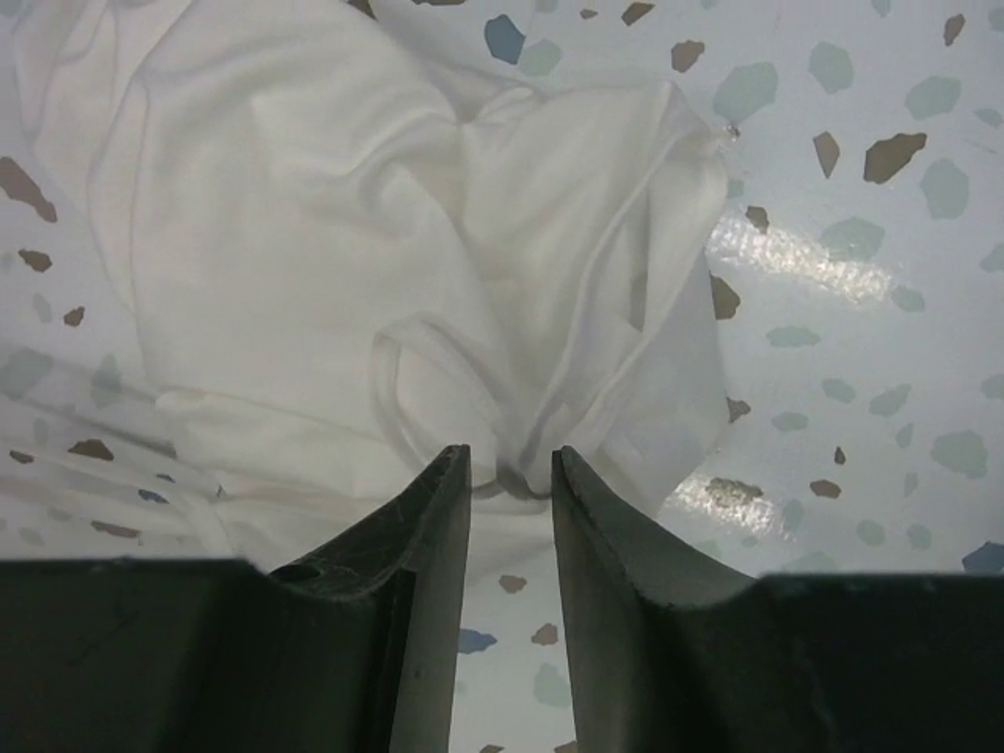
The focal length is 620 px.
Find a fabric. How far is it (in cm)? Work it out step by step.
Pixel: (468, 247)
Endpoints: (104, 255), (700, 255)
Size in the image = 700 - 104 = 596 px
Real size: about 19.1 cm
Distance from the camera = focal length * real size / size in the image = 620 * 19.1 / 596 = 19.9 cm
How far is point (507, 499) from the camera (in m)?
0.202
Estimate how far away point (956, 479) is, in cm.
20.8
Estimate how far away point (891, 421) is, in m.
0.207
